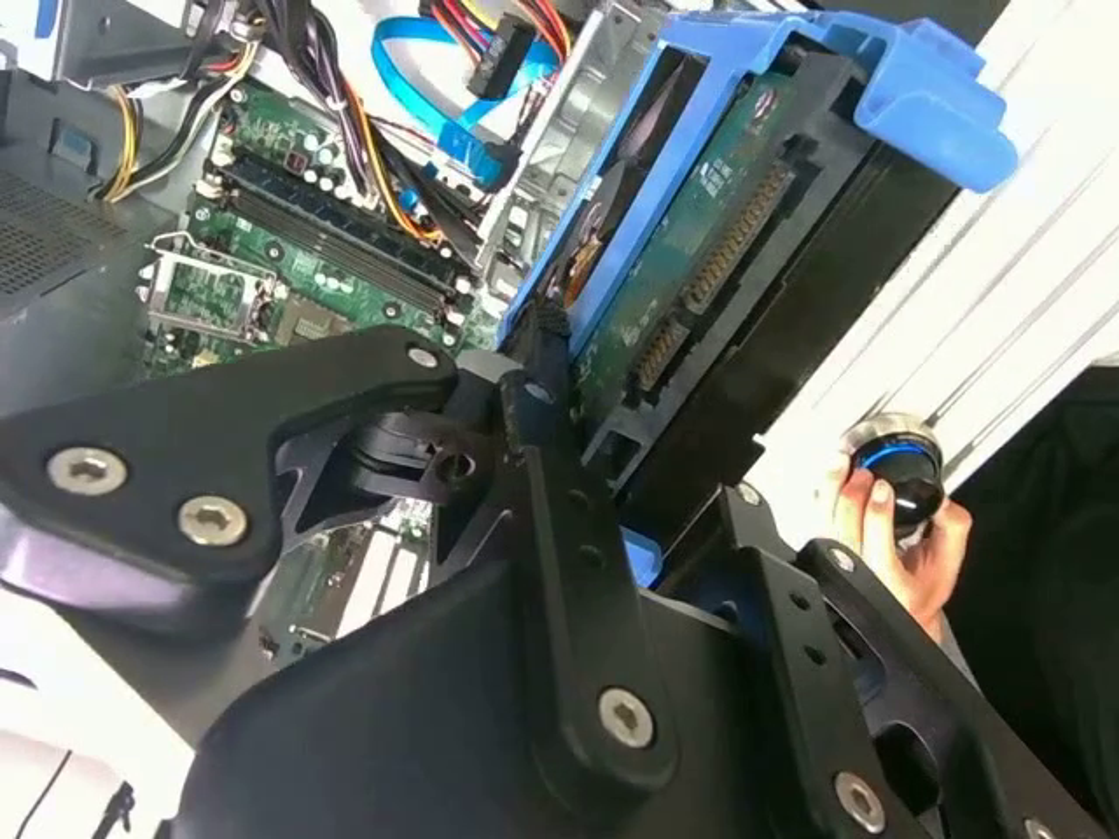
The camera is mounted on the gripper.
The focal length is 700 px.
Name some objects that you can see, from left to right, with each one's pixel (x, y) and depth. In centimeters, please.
green motherboard: [275, 250]; 40.6 cm
blue flat cable: [455, 137]; 21.3 cm
green motherboard: [736, 182]; 10.7 cm

